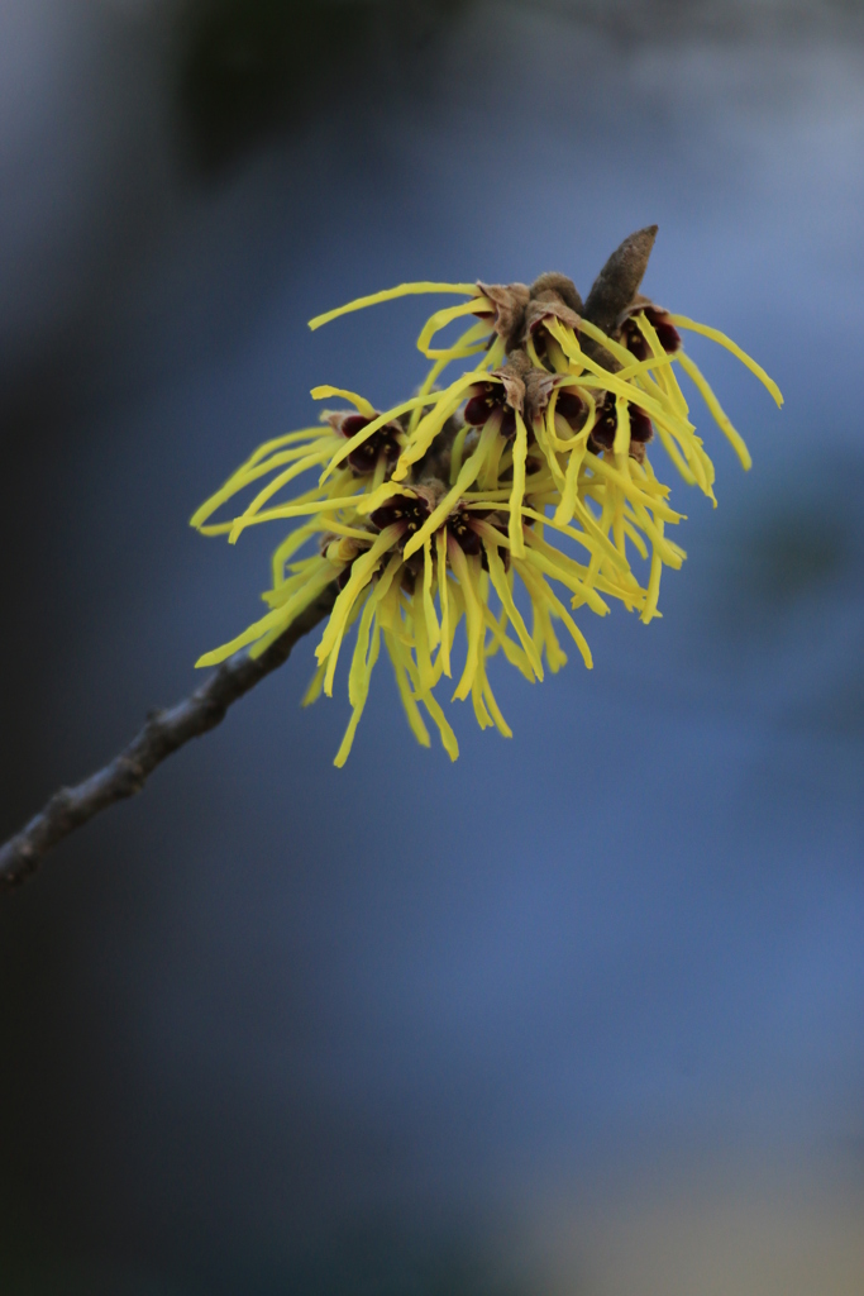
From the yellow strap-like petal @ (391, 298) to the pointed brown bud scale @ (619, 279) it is 2.1 centimeters.
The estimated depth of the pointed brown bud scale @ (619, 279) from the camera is 13.0 centimeters.
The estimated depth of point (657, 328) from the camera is 13.4 centimeters.
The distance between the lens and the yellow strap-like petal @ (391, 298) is 13.2 centimeters.
